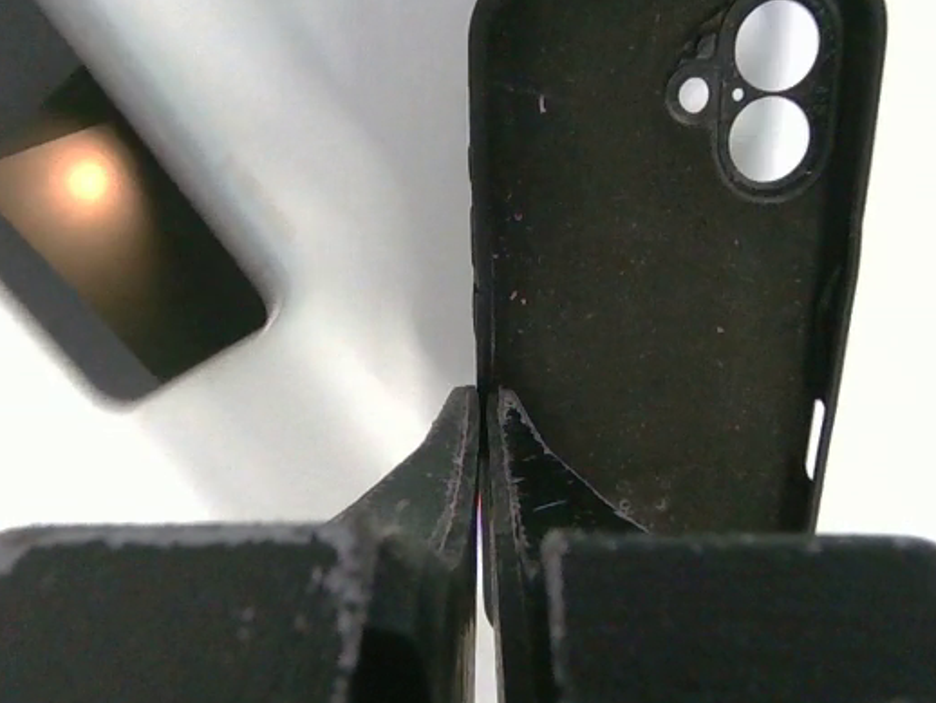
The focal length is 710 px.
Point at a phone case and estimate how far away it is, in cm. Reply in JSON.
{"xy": [665, 295], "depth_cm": 16.1}
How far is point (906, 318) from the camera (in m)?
0.175
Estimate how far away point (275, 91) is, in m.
0.167
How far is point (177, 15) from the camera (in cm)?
16.2
